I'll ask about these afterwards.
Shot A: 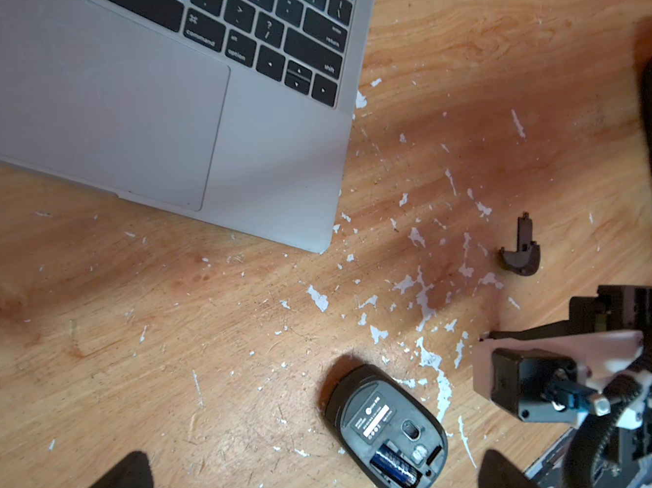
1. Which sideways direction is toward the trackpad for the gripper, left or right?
left
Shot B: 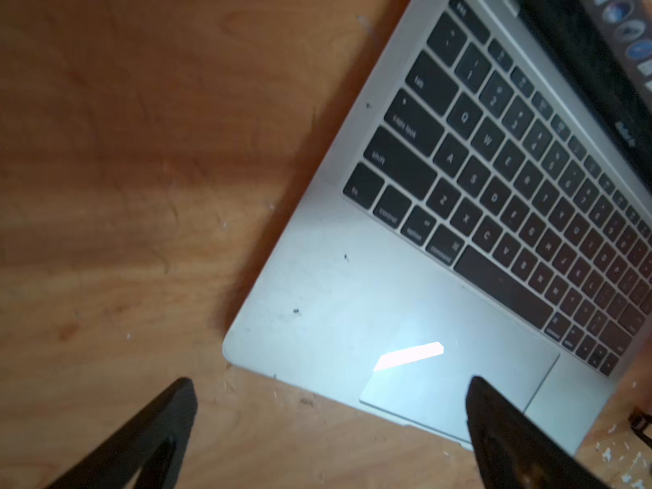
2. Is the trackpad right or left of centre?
right
